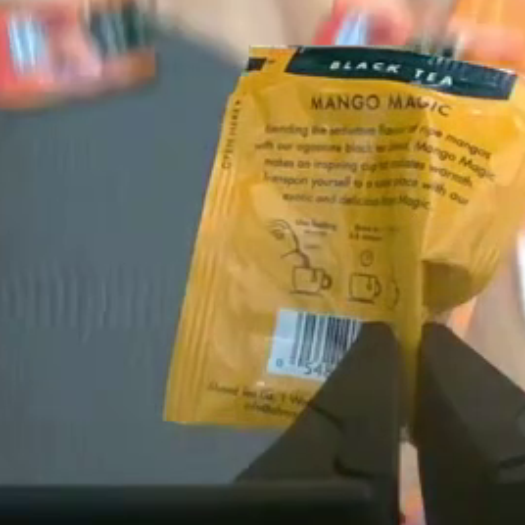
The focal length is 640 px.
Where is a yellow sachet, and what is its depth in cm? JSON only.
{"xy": [388, 145], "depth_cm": 11.0}
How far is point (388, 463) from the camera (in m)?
0.061
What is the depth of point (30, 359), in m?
0.246
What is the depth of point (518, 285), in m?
0.277
